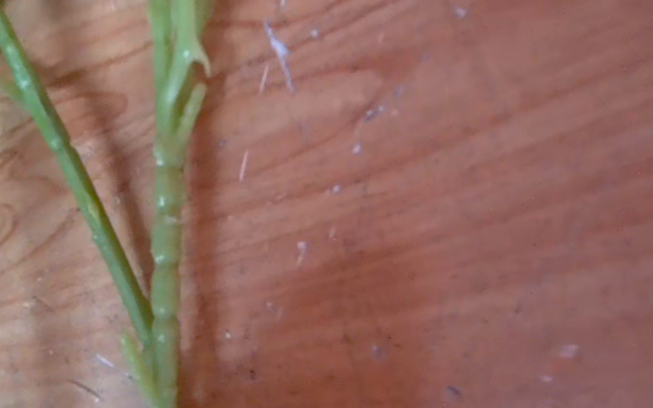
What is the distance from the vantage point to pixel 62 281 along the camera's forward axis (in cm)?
9.8

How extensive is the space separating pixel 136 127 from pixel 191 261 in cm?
3.0

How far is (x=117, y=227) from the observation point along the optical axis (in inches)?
3.85

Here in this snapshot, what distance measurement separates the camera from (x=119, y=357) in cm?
9.7

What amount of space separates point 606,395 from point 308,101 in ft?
0.223

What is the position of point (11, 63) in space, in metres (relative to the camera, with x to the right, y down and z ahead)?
(-0.068, -0.030, 0.093)

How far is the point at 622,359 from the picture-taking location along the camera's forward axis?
0.313 ft

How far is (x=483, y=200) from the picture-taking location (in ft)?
0.317

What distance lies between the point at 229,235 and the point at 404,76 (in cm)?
4.2

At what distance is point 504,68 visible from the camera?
97 mm

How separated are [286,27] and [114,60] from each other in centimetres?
3.6

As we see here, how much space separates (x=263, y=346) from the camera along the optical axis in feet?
0.318

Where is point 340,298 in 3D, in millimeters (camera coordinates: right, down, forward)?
(2, 17, 97)

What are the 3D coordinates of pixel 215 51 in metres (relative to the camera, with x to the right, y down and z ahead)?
(-0.023, -0.029, 0.098)

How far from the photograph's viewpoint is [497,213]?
0.097m

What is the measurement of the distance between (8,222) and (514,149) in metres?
0.105

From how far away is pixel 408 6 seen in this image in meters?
0.098

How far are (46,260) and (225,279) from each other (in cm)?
4.3
